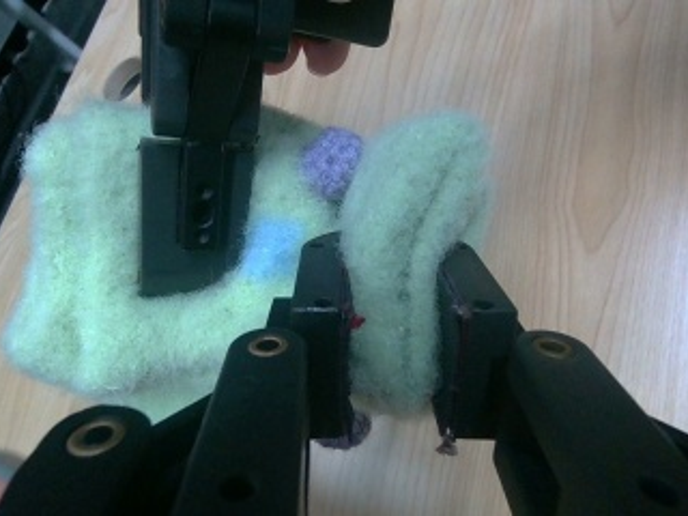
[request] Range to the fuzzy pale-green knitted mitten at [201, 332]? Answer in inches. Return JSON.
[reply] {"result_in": 4.6}
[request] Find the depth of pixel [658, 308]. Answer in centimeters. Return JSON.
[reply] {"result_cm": 19.4}
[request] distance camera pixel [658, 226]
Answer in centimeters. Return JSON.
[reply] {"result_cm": 20.4}
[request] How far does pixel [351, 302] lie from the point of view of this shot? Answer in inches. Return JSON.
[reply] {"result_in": 3.4}
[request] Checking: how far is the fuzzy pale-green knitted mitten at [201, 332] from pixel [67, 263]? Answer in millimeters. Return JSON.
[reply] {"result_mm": 36}
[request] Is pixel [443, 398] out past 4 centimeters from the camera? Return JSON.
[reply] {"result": true}
